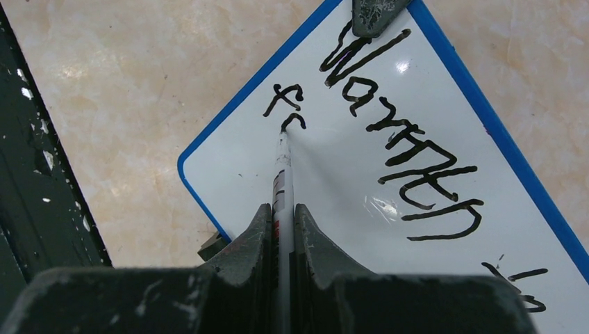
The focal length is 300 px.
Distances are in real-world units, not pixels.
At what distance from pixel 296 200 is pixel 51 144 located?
9.16 inches

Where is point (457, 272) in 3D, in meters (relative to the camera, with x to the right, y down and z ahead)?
(0.090, 0.057, 0.165)

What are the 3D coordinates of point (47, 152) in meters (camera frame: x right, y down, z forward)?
(-0.220, -0.015, 0.264)

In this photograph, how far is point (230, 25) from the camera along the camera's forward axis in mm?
284

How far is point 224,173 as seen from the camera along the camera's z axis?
0.727ft

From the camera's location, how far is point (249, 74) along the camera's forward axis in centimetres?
28.7

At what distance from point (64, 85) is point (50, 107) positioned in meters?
0.023

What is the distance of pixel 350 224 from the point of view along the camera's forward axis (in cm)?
18.8

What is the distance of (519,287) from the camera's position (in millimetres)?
151

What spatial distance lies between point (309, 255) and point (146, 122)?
0.818ft

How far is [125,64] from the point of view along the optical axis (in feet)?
0.894

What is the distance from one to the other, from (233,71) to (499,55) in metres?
0.282

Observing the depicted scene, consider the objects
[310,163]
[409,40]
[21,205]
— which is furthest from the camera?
[21,205]

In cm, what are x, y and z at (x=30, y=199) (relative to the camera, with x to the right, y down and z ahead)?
(-23.3, 2.7, 26.2)

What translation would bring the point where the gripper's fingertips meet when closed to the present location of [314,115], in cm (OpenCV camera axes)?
(1.5, -5.0, 1.8)

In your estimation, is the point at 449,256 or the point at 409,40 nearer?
the point at 409,40

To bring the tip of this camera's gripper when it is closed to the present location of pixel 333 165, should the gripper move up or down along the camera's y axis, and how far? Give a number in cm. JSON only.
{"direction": "up", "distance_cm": 2.2}

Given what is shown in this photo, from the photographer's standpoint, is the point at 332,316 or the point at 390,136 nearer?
the point at 332,316

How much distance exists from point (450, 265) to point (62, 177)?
0.315 m

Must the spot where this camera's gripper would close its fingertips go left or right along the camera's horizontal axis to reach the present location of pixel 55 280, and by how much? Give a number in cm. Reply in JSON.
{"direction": "left", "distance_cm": 2.3}

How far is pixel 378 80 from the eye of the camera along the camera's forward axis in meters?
0.141

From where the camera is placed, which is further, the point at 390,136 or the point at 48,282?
the point at 390,136

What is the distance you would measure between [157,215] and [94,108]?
11.2cm

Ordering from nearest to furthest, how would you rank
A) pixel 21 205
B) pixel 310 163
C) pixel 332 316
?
pixel 332 316 < pixel 310 163 < pixel 21 205

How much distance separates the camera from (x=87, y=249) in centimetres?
26.9

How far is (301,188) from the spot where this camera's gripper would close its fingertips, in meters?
0.047

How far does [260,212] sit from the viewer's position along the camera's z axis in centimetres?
12.0
